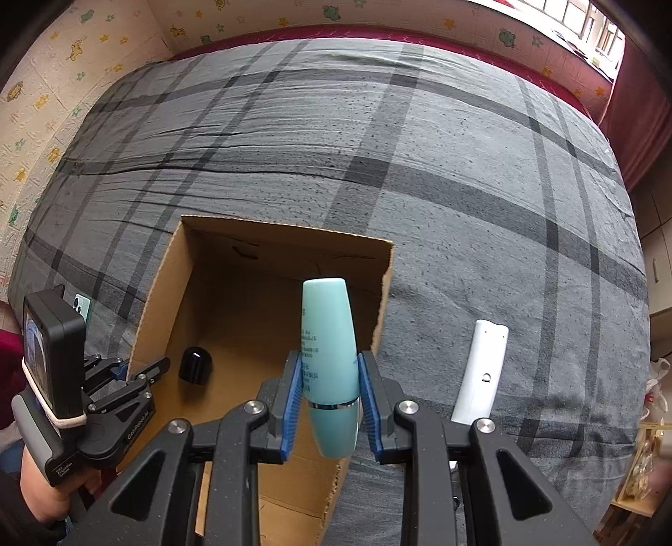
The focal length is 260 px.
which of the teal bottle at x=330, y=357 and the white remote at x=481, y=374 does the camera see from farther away white remote
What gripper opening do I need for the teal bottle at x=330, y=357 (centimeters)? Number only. 2.4
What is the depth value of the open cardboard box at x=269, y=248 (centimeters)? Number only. 24.5
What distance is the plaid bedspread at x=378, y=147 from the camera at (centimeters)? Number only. 34.9
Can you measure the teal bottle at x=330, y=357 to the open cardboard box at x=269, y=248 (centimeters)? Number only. 16.9
